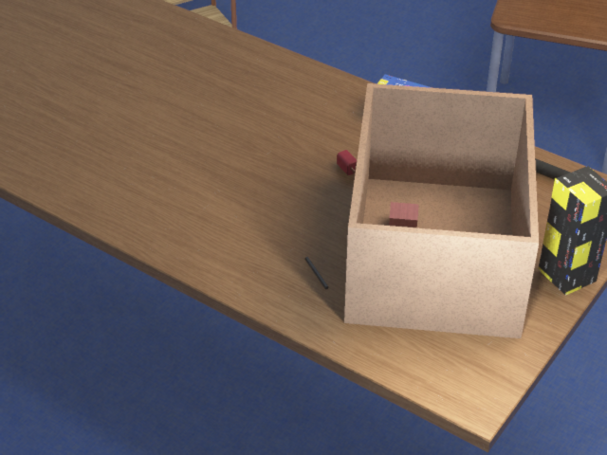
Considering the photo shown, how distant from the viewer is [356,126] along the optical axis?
95.93 inches

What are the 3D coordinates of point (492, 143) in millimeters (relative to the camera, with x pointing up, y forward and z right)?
(157, 2214, 355)

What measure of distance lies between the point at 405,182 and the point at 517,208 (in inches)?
10.24

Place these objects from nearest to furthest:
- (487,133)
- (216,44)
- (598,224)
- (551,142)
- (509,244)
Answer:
(509,244), (598,224), (487,133), (216,44), (551,142)

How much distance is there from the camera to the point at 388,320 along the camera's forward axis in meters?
2.006

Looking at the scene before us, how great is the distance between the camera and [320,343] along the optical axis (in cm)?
198.6

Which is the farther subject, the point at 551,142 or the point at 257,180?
the point at 551,142

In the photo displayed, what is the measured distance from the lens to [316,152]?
2.373 metres

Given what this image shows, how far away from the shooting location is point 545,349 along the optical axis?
197.9 centimetres

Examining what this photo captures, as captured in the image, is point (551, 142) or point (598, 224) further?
point (551, 142)

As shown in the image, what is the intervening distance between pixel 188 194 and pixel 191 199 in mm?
15

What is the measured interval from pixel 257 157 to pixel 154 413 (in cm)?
85.3

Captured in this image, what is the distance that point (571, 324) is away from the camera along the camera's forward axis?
202.2cm

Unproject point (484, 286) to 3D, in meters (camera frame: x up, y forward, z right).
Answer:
(-0.097, 1.926, 0.295)

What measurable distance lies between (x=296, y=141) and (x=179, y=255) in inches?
15.68

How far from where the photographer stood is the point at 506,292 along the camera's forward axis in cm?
192.9

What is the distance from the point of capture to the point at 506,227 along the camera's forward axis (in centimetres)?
220.1
